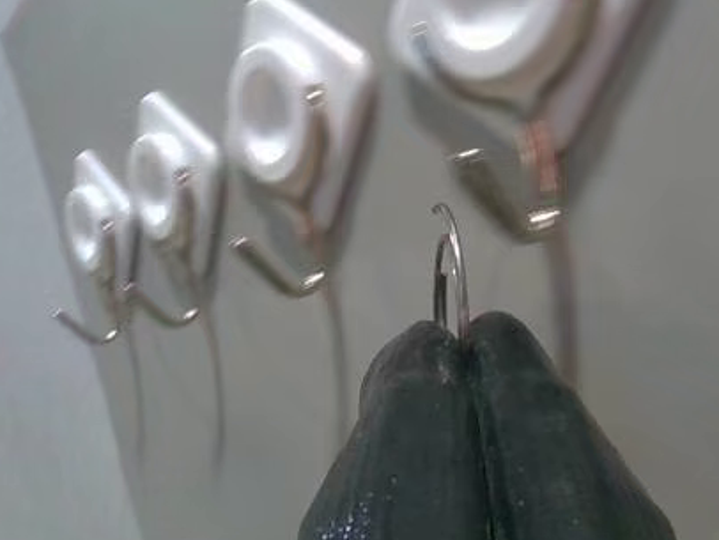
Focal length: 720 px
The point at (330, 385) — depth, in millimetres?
Close to 182 mm.

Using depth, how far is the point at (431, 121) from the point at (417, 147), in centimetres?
Roughly 0.7 cm.

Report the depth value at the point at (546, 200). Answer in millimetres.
Around 122 mm.

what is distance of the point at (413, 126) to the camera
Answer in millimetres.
About 144 mm.

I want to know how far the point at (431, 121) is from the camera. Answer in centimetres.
Somewhere near 14.0 cm.

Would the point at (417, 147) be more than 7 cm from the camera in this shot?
Yes

